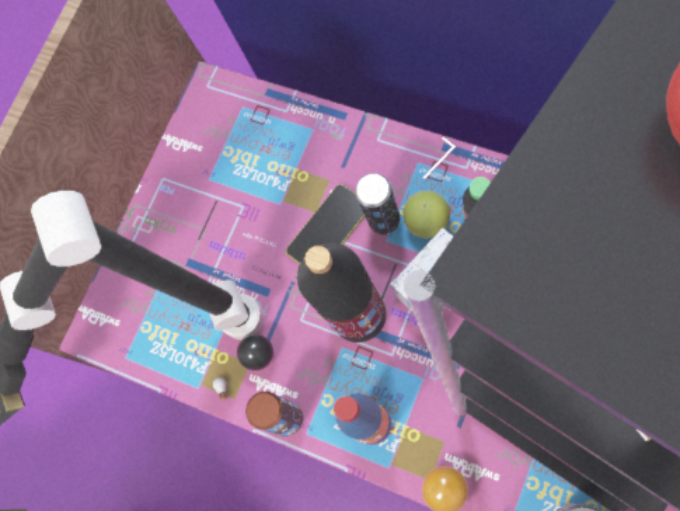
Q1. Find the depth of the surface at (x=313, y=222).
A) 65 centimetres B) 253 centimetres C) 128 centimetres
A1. C

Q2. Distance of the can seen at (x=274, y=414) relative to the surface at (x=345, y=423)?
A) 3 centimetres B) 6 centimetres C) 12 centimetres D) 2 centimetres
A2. C

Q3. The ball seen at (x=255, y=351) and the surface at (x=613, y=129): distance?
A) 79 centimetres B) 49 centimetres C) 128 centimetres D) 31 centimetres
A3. A

